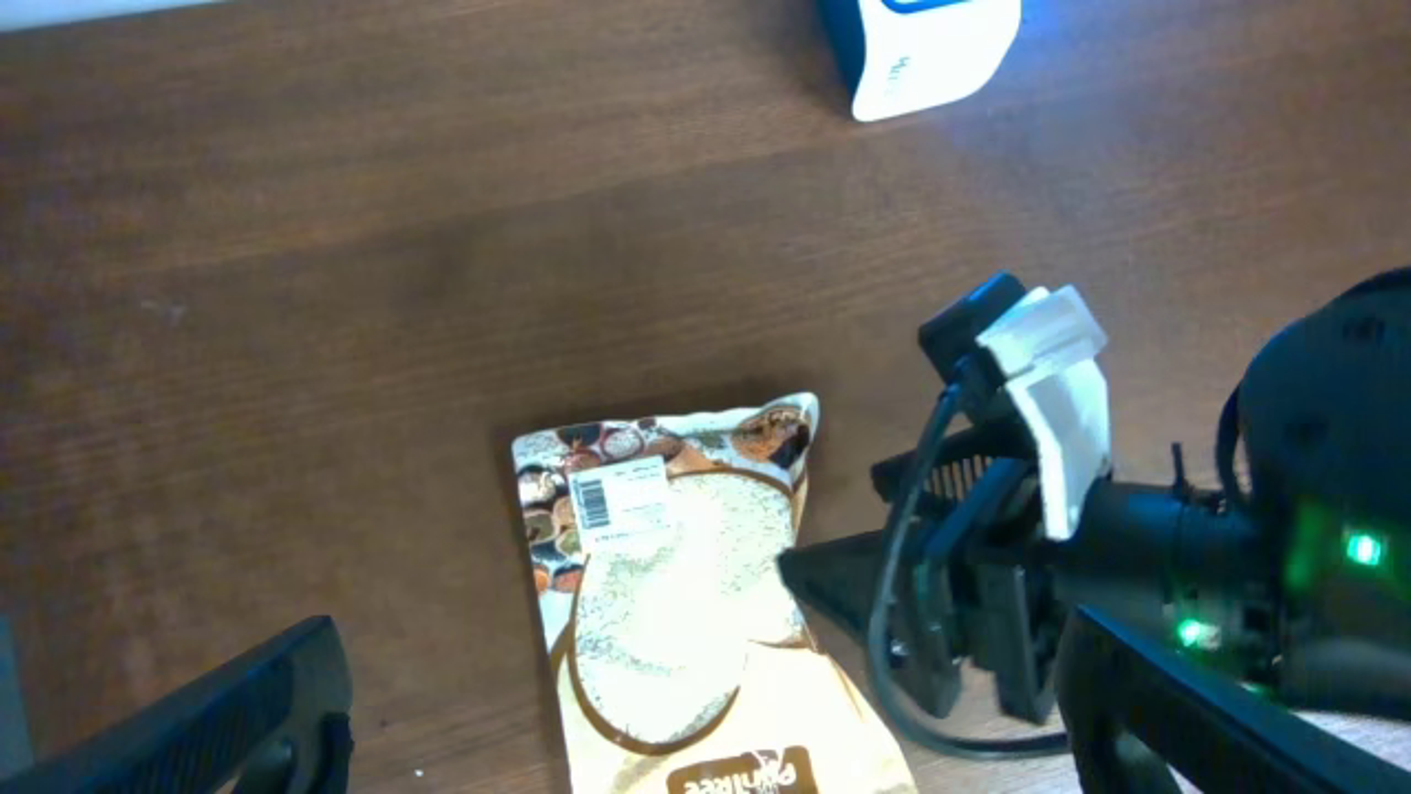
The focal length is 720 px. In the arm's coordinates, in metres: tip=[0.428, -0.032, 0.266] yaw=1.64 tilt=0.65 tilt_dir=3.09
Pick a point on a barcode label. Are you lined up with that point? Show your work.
Barcode label: at (620, 492)
Going straight down, the gripper lands at: (656, 568)
Offset right in the picture ≈ -0.019 m
Offset up in the picture ≈ 0.036 m
Picture right, in the arm's axes = (cos(yaw), sin(yaw)) = (cos(1.64), sin(1.64)) = (-0.069, 0.998)
Picture up, in the arm's axes = (-sin(yaw), cos(yaw)) = (-0.998, -0.069)
Move = offset right × picture right + offset up × picture up = -0.019 × (-0.069, 0.998) + 0.036 × (-0.998, -0.069) = (-0.035, -0.021) m
Target = tip + move = (0.428, -0.032) + (-0.035, -0.021) = (0.393, -0.053) m
Length of the move = √((-0.035)² + (-0.021)²) = 0.041 m
Lined up (within 0.02 m)? 0.041 ≥ 0.02, so no
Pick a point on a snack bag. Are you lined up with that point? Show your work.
Snack bag: at (708, 704)
Going straight down, the gripper lands at: (656, 568)
Offset right in the picture ≈ 0.027 m
Offset up in the picture ≈ -0.064 m
Picture right, in the arm's axes = (cos(yaw), sin(yaw)) = (cos(1.64), sin(1.64)) = (-0.069, 0.998)
Picture up, in the arm's axes = (-sin(yaw), cos(yaw)) = (-0.998, -0.069)
Move = offset right × picture right + offset up × picture up = 0.027 × (-0.069, 0.998) + (-0.064) × (-0.998, -0.069) = (0.062, 0.031) m
Target = tip + move = (0.428, -0.032) + (0.062, 0.031) = (0.490, -0.001) m
Length of the move = √(0.062² + 0.031²) = 0.069 m
Lined up (within 0.02 m)? 0.069 ≥ 0.02, so no
